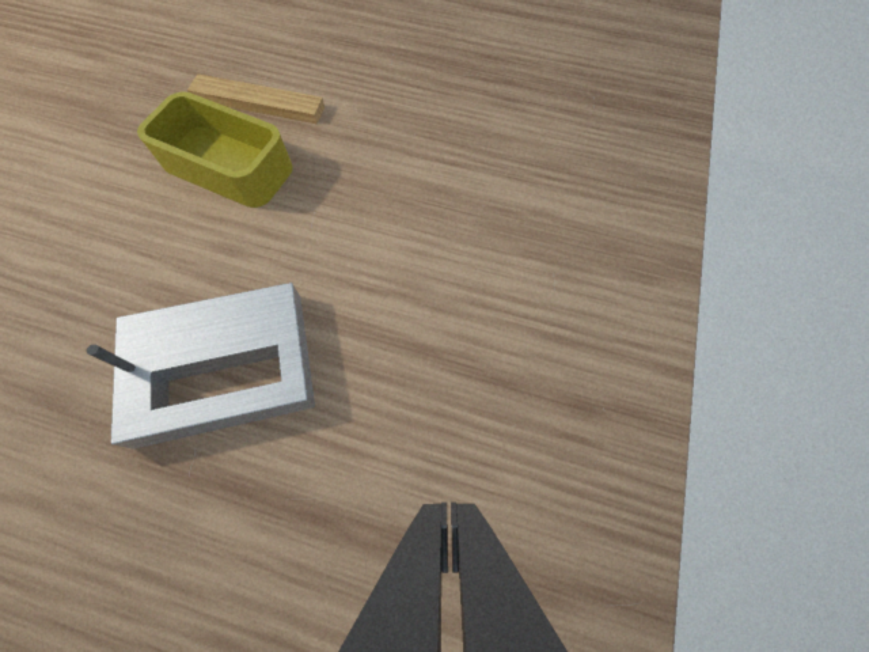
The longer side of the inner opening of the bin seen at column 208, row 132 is 7.6 cm.
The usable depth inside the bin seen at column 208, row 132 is 2.4 cm.
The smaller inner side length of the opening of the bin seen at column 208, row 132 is 3.7 cm.
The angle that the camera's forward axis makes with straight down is 23 degrees.
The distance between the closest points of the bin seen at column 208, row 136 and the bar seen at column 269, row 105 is 2.2 cm.
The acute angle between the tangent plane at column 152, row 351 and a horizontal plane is 0 degrees.
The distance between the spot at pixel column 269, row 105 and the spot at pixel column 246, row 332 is 17.6 cm.
